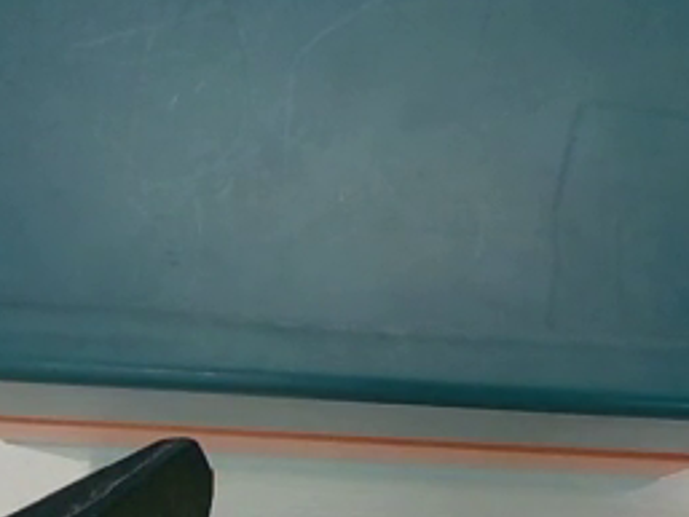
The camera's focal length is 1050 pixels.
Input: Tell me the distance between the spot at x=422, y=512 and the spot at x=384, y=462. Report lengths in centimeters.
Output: 2.6cm or so.
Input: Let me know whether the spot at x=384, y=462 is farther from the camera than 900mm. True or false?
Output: False
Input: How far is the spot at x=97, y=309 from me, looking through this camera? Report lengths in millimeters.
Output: Around 222mm.
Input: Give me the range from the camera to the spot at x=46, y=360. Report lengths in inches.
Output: It's 8.6in away.
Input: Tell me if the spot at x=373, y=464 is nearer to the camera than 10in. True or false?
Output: False
